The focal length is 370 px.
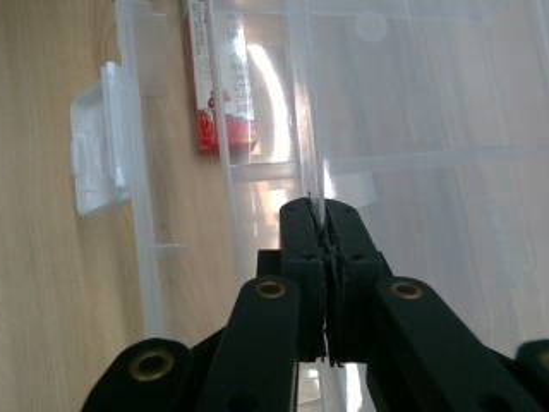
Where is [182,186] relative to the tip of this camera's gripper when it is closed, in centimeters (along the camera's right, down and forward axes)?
(-7.8, -2.1, 16.3)

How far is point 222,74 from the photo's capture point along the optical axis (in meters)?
0.27

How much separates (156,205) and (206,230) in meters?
0.04

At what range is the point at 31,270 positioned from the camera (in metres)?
0.24

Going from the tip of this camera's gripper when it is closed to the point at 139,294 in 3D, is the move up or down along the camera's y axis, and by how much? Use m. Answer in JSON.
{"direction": "down", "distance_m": 0.054}

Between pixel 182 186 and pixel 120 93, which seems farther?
pixel 182 186

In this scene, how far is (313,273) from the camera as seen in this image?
79 millimetres

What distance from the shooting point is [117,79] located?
0.19m

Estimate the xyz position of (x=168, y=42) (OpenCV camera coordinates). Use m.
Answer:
(-0.082, -0.128, 0.291)

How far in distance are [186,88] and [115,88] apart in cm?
10.6

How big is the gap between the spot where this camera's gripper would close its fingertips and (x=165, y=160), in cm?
19.1

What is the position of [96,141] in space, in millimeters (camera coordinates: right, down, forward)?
(-100, -36, 212)

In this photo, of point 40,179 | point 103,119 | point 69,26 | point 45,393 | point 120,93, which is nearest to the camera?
point 120,93

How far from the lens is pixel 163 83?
0.28 metres

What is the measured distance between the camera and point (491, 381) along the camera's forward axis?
4.8 cm

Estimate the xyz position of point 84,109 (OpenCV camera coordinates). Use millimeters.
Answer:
(-110, -56, 218)

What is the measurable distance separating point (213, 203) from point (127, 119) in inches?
4.15

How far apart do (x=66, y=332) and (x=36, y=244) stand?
0.06 m

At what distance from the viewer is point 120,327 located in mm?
251

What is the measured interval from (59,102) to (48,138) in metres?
0.03

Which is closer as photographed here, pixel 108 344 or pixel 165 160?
pixel 108 344

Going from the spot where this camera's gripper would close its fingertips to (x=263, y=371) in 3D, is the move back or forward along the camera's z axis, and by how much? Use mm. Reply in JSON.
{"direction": "back", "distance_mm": 61}

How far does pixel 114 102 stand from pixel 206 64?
10.5 centimetres

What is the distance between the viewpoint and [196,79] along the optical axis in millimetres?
268

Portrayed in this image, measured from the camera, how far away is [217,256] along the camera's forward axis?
272mm

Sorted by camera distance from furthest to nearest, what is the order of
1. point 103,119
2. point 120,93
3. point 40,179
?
1. point 40,179
2. point 103,119
3. point 120,93

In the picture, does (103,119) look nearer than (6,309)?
Yes
